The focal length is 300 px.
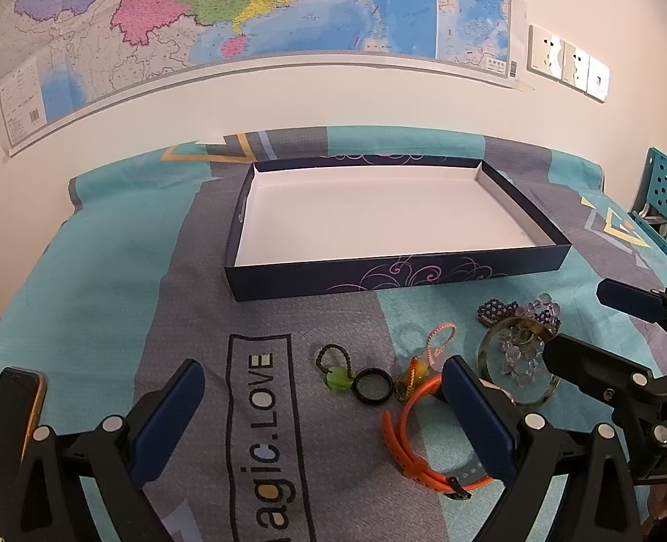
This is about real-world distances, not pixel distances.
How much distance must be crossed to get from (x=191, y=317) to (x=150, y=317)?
0.116 ft

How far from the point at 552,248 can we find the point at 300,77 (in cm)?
35.7

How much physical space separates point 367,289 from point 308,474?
130mm

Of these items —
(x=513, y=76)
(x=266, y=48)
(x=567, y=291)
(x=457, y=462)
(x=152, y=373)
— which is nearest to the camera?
(x=457, y=462)

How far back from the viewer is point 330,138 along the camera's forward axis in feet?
1.242

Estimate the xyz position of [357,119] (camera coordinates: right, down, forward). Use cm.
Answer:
(3.6, -21.6, 38.2)

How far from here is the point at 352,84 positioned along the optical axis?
34.9cm

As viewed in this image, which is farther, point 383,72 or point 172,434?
point 383,72

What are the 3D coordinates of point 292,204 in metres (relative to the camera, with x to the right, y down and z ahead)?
(-0.042, -0.068, 0.297)

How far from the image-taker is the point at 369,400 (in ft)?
0.488

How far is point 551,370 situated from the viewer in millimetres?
100

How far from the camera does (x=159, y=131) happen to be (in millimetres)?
345

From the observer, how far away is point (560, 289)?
0.688 ft

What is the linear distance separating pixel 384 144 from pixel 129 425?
41.8cm

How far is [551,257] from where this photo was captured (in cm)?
21.4

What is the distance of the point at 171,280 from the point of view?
0.216 metres

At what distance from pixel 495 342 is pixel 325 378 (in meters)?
0.115

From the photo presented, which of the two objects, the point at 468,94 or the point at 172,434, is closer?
the point at 172,434

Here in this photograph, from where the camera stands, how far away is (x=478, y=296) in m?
0.207

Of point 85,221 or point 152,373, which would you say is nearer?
point 152,373

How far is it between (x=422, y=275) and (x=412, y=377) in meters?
0.081

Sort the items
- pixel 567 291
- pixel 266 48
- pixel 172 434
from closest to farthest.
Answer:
1. pixel 172 434
2. pixel 567 291
3. pixel 266 48

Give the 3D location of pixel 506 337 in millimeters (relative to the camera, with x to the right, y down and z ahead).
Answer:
(113, 42, 165)
